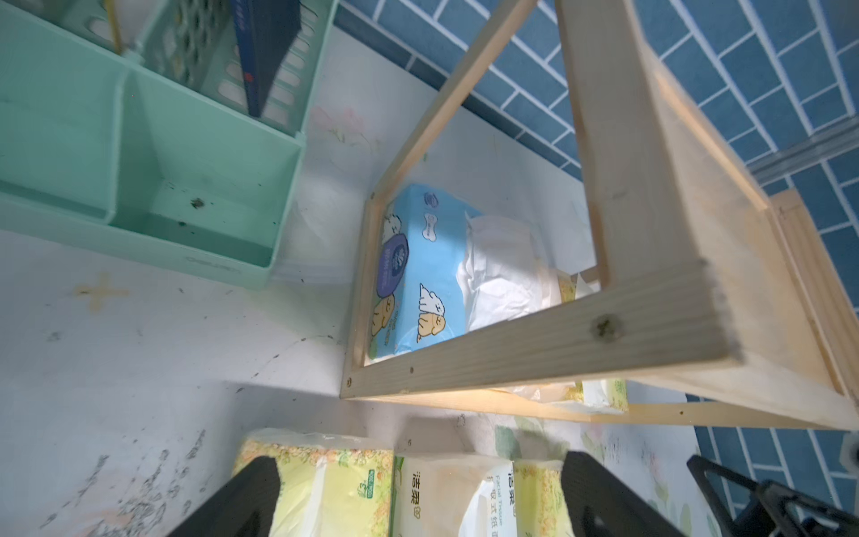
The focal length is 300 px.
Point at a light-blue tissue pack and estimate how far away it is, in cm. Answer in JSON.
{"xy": [418, 304], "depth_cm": 21.0}
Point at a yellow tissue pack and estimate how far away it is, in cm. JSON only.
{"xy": [335, 472], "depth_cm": 18.6}
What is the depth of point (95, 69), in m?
0.145
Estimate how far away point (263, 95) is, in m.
0.257
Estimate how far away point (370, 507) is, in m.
0.191
